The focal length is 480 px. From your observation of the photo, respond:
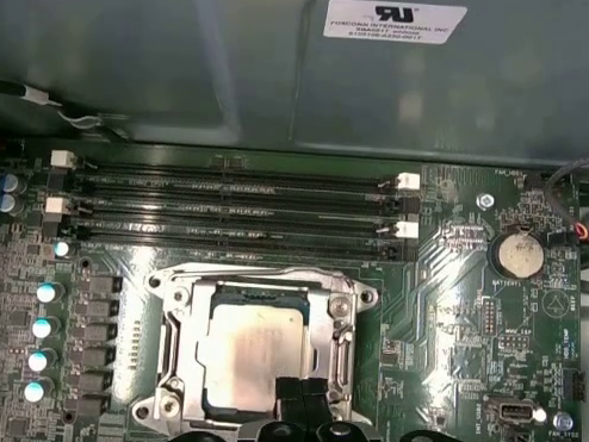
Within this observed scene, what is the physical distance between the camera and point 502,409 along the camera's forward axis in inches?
7.77

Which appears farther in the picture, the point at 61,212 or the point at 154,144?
the point at 154,144

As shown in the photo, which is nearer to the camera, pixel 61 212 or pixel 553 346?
pixel 61 212

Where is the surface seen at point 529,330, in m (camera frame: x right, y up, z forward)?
(0.104, -0.049, 0.213)

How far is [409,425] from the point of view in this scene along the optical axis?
20.6cm

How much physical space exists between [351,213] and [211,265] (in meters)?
0.066

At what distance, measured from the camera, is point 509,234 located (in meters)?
0.213

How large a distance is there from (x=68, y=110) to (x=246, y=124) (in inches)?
2.89

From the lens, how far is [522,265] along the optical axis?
0.210 m

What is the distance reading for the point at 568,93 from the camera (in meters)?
0.141

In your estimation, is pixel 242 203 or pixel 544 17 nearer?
pixel 544 17

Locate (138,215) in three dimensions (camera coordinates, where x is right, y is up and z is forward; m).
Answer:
(-0.070, 0.003, 0.209)

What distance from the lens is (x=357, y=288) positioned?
210mm

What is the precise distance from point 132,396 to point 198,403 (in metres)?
0.030

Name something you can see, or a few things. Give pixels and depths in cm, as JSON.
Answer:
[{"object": "cpu cover", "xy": [341, 330], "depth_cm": 20.3}]

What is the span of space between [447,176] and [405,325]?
0.230 ft

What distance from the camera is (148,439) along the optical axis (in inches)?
7.84

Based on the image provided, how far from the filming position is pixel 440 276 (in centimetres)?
21.4
